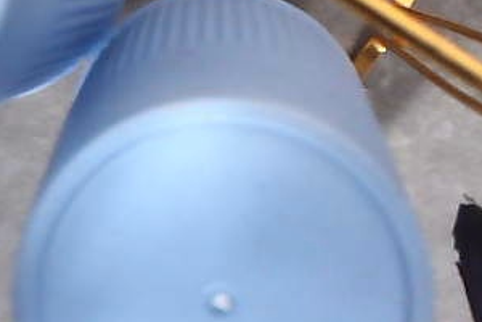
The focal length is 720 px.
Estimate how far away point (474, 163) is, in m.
0.241
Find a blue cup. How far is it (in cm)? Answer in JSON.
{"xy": [224, 288], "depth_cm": 9.5}
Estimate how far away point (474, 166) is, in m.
0.241
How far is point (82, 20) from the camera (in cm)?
13.6
